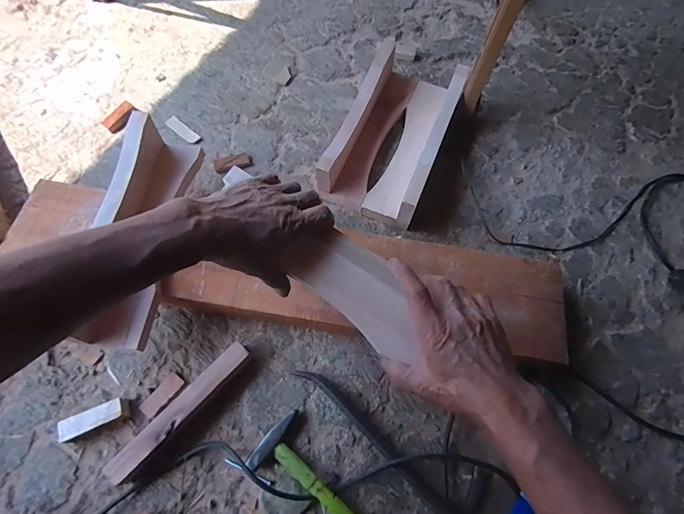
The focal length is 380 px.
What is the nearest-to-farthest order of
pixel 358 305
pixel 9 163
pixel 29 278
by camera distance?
1. pixel 29 278
2. pixel 358 305
3. pixel 9 163

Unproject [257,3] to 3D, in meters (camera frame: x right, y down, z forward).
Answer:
(-0.199, -0.594, 0.886)

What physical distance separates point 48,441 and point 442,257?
0.614 metres

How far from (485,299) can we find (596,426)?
32.6cm

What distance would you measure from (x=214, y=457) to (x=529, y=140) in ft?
2.559

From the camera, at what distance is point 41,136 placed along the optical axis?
72.0 centimetres

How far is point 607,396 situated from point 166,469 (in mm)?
630

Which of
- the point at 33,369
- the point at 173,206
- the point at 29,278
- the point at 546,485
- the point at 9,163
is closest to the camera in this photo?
the point at 29,278

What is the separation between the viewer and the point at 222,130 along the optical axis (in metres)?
0.738

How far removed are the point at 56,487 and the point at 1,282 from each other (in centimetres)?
42.3

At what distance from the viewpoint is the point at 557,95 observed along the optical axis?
0.796 meters

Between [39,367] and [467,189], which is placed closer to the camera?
[39,367]

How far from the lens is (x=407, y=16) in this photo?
34.99 inches

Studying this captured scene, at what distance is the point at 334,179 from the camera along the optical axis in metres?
0.675

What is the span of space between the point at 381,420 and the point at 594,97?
2.573ft

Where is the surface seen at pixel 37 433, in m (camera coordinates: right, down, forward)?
(-0.422, 0.244, 0.525)

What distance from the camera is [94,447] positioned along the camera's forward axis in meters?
0.519

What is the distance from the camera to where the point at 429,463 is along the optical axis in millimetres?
507

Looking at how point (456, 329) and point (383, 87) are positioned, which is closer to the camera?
point (456, 329)

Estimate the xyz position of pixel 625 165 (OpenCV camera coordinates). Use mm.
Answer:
(550, -176, 733)

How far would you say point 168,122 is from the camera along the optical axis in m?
0.735

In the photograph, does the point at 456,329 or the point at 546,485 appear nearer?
the point at 546,485

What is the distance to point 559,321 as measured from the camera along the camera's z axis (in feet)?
1.768
